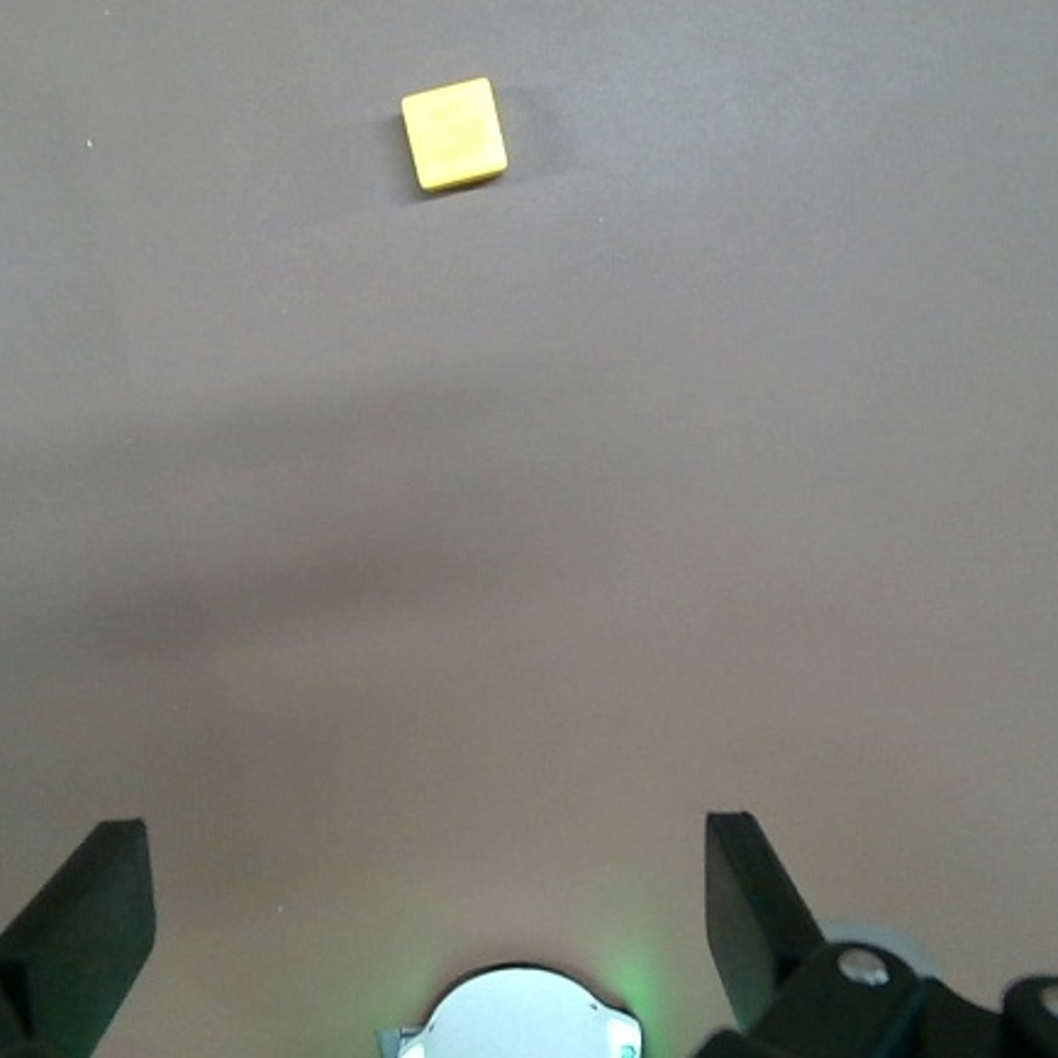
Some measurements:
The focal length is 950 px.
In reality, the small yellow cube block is 4.8 centimeters wide.
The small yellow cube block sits 51.8 centimeters from the camera.
